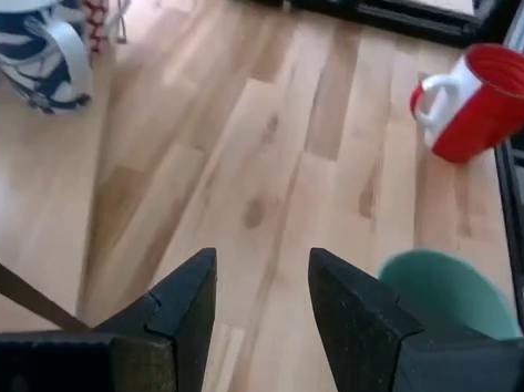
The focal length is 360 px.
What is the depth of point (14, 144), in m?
0.320
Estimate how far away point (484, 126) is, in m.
0.361
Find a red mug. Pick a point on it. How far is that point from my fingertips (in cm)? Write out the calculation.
Where the fingertips would meet: pixel (268, 265), depth: about 11.0 cm
Red mug: pixel (482, 94), depth: about 34.1 cm
Forward = object depth - fingertip depth = 34.1 - 11.0 = 23.1 cm
Right of the fingertips: about 22.7 cm
Down from the fingertips: about -12.3 cm
Total distance = sqrt(forward^2 + right^2 + down^2) = sqrt(23.1^2 + 22.7^2 + (-12.3)^2) = 34.6 cm
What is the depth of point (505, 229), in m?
0.373
